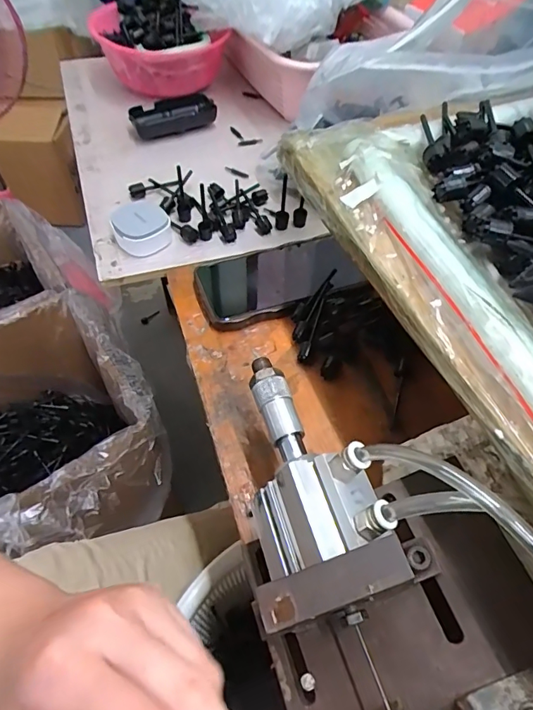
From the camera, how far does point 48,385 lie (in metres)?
0.872

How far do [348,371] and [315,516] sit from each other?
174 mm

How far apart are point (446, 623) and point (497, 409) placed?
12.3 centimetres

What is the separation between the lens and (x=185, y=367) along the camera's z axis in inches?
54.42

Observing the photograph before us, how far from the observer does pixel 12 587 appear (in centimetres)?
22.5

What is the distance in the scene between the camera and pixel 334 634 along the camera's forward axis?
253 mm

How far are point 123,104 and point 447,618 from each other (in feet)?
2.203

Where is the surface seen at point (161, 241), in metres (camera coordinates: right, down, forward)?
(-0.107, -0.116, 0.464)

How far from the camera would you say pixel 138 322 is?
1.312 metres

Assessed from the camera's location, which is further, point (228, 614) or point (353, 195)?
point (228, 614)

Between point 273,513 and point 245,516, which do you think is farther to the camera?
point 245,516

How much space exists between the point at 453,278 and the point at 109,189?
40.9 centimetres

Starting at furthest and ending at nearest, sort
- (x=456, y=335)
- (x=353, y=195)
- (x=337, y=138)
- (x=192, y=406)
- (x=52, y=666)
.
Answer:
1. (x=192, y=406)
2. (x=337, y=138)
3. (x=353, y=195)
4. (x=456, y=335)
5. (x=52, y=666)

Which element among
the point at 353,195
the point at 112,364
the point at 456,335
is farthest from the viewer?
the point at 112,364

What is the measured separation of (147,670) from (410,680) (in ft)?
0.490

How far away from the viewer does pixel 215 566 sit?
1.500 feet

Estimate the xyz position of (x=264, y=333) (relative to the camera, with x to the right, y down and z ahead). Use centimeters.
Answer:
(-0.2, -2.0, 40.7)

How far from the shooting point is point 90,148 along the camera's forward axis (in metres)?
0.572

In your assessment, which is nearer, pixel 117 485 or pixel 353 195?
pixel 353 195

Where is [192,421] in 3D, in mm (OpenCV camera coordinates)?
(-235, 211, 1445)

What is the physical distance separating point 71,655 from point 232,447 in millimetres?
197

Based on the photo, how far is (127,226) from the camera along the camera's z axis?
0.448 m

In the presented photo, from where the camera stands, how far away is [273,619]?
7.99 inches
